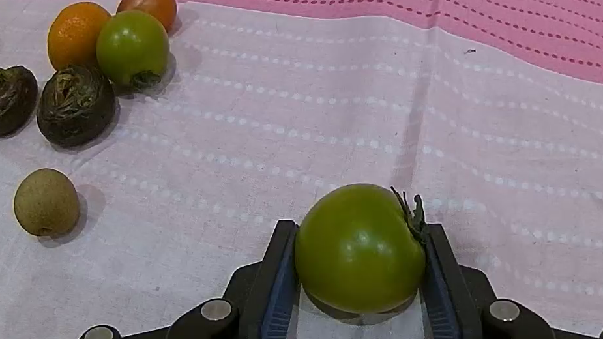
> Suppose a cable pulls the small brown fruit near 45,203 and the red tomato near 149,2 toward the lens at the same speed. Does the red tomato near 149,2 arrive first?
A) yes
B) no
B
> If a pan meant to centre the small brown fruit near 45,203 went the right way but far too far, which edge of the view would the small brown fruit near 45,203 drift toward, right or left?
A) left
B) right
B
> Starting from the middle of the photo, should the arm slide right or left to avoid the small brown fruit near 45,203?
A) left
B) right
B
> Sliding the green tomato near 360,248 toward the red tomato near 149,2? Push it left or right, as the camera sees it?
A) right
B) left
B
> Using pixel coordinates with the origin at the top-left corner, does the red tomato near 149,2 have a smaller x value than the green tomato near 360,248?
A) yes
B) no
A
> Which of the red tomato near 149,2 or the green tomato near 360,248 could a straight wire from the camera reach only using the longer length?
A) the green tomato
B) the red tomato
B
